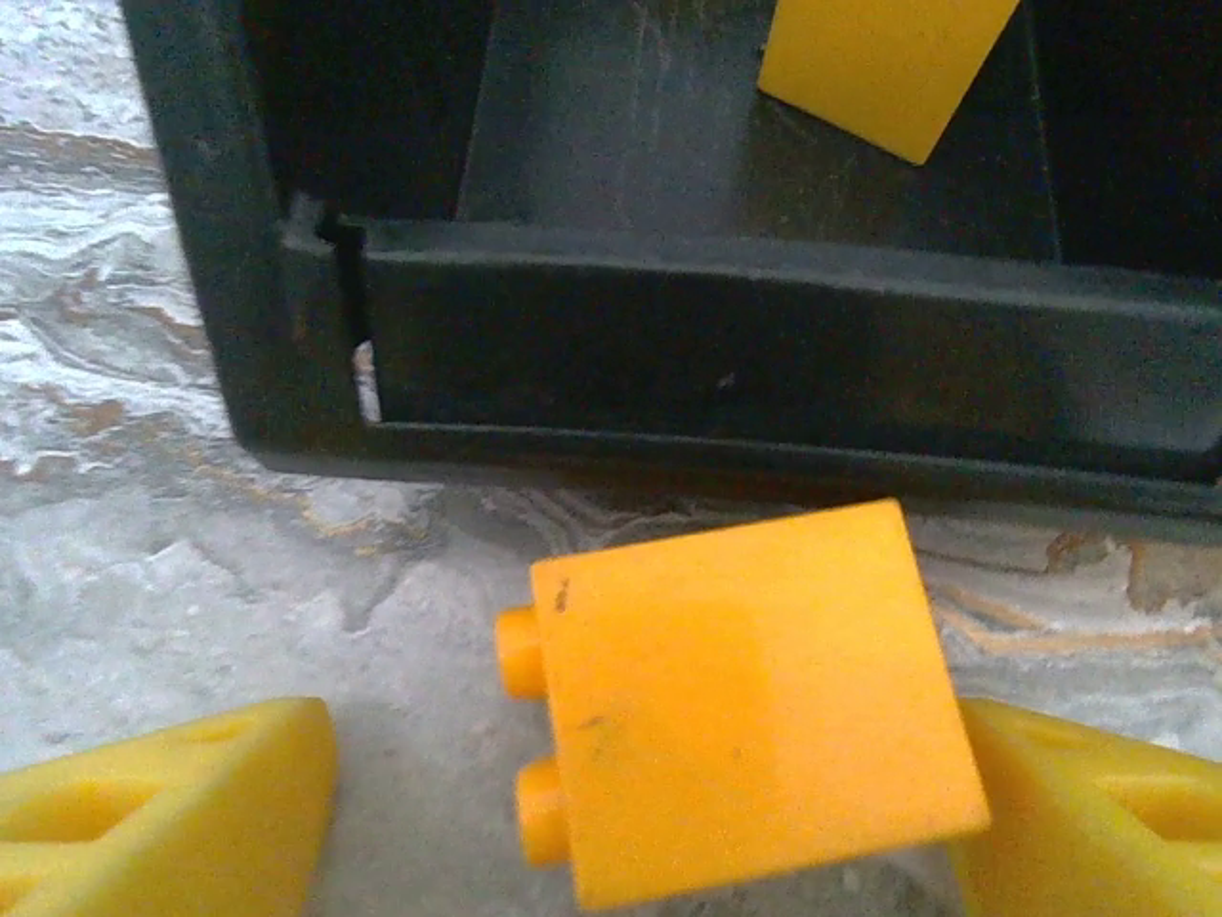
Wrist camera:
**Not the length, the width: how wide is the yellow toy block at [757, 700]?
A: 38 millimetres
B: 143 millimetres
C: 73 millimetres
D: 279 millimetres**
A

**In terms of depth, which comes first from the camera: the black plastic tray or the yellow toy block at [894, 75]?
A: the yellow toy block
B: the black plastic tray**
B

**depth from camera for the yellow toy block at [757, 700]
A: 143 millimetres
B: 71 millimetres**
B

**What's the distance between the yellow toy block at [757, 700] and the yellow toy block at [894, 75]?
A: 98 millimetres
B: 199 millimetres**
A

